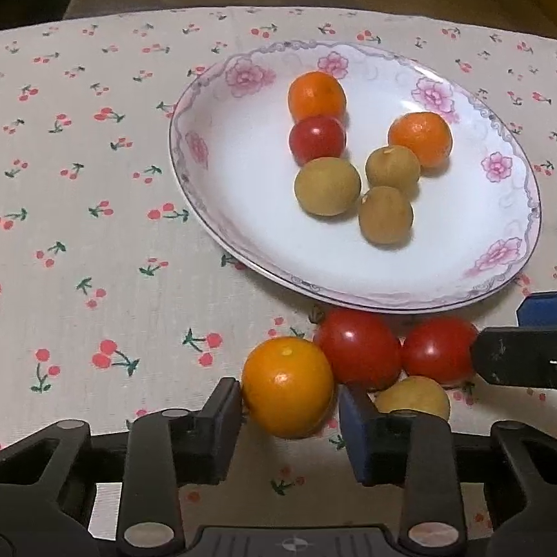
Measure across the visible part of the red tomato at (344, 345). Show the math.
Real span ≈ 3.3 cm
Opposite edges: (314, 338), (399, 358)
Apparent span = √((399 - 314)² + (358 - 338)²) = 87 px
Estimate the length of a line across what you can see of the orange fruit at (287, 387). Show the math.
Real span ≈ 3.5 cm
Opposite edges: (287, 337), (287, 438)
Apparent span = 438 - 337 = 101 px
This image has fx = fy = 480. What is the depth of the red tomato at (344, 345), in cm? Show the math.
Depth = focal length × real span / apparent span = 480 × 3.3 / 87 = 18.2 cm
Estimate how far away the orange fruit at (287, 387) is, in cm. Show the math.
Depth = focal length × real span / apparent span = 480 × 3.5 / 101 = 16.6 cm
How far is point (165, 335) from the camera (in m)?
0.191
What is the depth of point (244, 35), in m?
0.318
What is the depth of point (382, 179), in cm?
22.7
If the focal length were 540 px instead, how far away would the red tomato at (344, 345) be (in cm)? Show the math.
Depth = focal length × real span / apparent span = 540 × 3.3 / 87 = 20.5 cm
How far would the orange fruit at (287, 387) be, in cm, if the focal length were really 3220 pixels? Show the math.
Depth = focal length × real span / apparent span = 3220 × 3.5 / 101 = 111.6 cm
